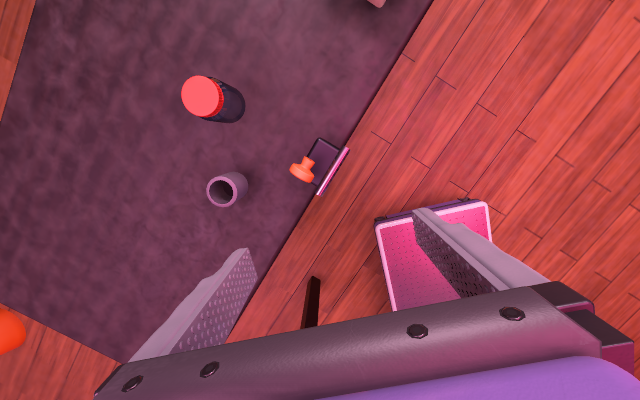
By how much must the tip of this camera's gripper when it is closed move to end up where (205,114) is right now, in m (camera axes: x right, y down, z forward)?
(-0.202, -0.176, 0.278)

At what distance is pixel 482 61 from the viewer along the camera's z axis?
1.263 m

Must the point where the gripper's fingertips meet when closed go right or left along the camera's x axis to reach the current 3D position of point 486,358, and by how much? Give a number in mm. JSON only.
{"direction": "right", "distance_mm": 23}

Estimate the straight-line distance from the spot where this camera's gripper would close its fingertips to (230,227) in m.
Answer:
0.514

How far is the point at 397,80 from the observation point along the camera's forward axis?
1.296 m

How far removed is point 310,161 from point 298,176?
1.42 inches

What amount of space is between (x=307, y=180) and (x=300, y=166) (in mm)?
29

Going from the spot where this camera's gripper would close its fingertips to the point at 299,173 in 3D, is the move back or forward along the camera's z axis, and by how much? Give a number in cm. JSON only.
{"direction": "forward", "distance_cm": 31.2}

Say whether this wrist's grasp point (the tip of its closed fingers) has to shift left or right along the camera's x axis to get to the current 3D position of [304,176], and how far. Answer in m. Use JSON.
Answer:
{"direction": "left", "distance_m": 0.036}

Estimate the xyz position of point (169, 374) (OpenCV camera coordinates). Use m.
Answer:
(-0.038, 0.044, 0.068)

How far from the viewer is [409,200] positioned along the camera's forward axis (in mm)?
1425

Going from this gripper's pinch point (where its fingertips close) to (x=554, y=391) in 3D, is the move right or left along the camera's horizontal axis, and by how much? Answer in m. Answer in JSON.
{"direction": "right", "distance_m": 0.028}

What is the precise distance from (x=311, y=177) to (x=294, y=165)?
38mm

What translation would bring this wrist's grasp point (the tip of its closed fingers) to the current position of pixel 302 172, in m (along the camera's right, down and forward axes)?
(-0.040, -0.081, 0.312)

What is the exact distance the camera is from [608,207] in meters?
1.392

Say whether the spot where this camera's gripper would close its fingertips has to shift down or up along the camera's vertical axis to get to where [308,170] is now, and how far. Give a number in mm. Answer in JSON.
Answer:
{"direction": "up", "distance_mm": 86}

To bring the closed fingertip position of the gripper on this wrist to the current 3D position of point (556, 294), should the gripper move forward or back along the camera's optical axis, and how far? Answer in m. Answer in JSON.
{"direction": "back", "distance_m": 0.109}

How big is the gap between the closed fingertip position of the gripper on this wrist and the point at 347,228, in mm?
1305

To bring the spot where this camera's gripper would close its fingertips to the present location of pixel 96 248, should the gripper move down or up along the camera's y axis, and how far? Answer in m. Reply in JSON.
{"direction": "down", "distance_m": 0.090}

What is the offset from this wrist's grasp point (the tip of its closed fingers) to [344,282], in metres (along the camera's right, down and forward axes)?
(0.132, 0.440, 1.365)
